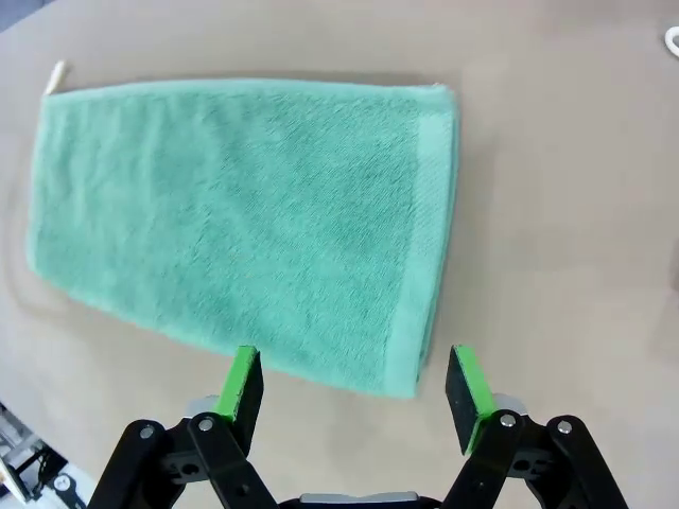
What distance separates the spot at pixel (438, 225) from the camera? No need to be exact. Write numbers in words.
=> one hundred ninety-six millimetres
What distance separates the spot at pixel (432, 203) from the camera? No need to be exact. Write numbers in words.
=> one hundred ninety-four millimetres
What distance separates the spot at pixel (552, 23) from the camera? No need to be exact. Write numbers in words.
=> one hundred fifty-three millimetres
